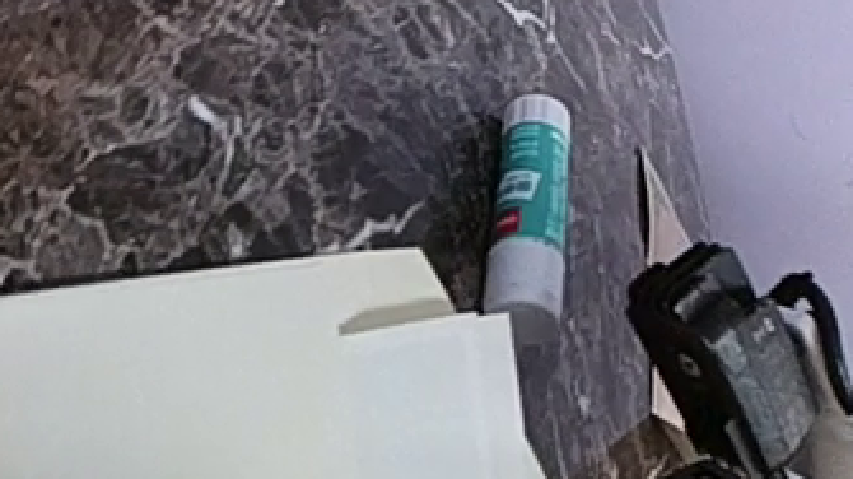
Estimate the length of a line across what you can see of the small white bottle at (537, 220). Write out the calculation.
Real size ≈ 2.2 cm
Edge pixels: (496, 216), (567, 223)
Apparent size = √((567 - 496)² + (223 - 216)²) = 71 px
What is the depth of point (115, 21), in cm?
14.6
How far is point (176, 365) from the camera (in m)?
0.148
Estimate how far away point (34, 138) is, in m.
0.129
